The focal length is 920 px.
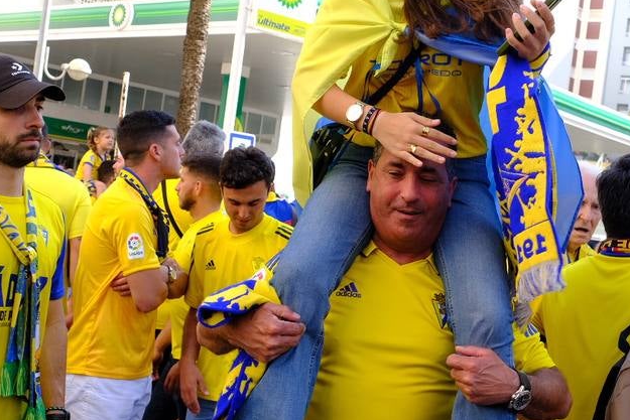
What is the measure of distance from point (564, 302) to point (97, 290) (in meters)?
2.45

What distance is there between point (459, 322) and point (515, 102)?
61cm

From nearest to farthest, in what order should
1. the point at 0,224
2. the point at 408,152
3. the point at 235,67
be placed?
the point at 408,152 → the point at 0,224 → the point at 235,67

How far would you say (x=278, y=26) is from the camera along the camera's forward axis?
56.2 feet

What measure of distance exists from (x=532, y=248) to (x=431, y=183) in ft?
1.06

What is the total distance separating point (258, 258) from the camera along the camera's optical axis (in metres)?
4.80

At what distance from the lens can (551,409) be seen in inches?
97.5

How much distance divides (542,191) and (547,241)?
135 mm

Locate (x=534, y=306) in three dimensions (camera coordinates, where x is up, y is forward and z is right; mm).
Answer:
(-346, 3228, 784)

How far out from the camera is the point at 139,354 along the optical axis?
4633 mm

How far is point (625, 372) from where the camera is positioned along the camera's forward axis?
2757 millimetres

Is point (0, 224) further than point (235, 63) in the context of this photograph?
No

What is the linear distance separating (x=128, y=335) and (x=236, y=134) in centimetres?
860

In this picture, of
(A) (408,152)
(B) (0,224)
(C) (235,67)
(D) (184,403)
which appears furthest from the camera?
(C) (235,67)

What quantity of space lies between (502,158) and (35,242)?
1.60 metres

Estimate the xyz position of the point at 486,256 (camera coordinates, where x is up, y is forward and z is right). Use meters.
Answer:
(-0.13, 2.48, 0.47)

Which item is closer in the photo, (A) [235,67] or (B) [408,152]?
(B) [408,152]

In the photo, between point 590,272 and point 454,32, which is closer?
point 454,32

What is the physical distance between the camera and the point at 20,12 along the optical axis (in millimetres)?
28949

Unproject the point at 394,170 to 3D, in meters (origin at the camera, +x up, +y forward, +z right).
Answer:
(0.11, 2.48, 0.22)

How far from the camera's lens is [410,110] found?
2.63 meters

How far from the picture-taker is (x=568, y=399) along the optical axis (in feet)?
8.28

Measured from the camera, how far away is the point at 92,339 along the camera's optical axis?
15.0 feet
